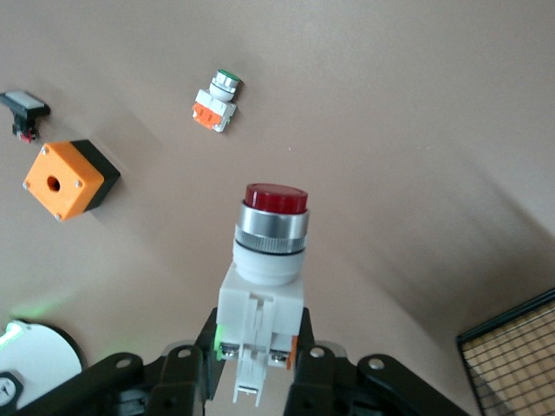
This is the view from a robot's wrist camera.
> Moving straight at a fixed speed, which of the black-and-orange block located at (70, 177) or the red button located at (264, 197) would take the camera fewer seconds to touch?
The red button.
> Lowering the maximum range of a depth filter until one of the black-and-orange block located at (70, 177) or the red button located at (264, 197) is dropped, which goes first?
The black-and-orange block.
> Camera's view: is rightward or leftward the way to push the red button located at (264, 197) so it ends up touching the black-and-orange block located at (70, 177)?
Leftward.
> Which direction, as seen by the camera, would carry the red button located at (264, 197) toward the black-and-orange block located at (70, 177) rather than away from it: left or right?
Left.
